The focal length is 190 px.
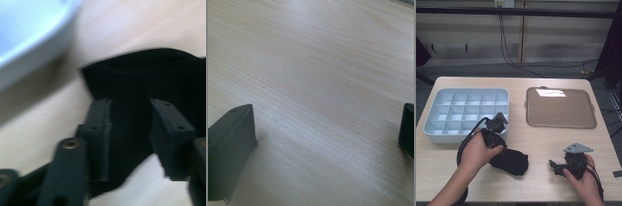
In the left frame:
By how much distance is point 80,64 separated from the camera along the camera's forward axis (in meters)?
0.16

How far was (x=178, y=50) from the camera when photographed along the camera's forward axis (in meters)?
0.17

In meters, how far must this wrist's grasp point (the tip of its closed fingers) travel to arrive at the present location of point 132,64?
0.06

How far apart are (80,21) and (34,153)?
0.12 m

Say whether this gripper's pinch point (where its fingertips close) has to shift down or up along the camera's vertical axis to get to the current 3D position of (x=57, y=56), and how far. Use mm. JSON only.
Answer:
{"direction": "up", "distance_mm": 45}

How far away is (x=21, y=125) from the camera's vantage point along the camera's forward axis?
0.16 meters

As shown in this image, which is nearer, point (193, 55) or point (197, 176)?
point (197, 176)

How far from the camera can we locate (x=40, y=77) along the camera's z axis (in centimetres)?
15.6

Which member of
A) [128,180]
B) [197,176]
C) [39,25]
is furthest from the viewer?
[128,180]

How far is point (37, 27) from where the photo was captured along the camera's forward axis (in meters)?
0.15

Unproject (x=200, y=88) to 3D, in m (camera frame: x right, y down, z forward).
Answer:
(0.078, -0.011, 0.145)

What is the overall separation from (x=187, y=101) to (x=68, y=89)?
4.15 inches

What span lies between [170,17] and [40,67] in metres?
0.12

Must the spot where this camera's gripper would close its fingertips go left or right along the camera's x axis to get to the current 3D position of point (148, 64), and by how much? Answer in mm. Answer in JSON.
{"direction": "right", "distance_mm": 24}

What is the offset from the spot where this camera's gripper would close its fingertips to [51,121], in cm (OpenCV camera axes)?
(-5.9, 0.9, 4.8)

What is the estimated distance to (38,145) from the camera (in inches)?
6.30

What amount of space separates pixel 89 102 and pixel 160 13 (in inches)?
4.10

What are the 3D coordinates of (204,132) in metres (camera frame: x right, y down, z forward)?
(0.090, 0.026, 0.160)

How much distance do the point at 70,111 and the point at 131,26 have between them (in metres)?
0.09

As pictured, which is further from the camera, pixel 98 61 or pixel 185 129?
pixel 98 61

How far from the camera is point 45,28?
0.491 feet

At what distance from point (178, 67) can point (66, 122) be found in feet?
0.35

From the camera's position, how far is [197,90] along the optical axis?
14.9 cm

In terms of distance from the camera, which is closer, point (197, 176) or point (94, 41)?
point (197, 176)

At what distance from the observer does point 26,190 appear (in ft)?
0.20

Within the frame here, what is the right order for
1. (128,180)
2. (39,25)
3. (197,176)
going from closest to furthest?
(197,176)
(39,25)
(128,180)

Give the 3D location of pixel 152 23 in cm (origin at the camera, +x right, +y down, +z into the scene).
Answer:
(4.5, -7.2, 16.6)
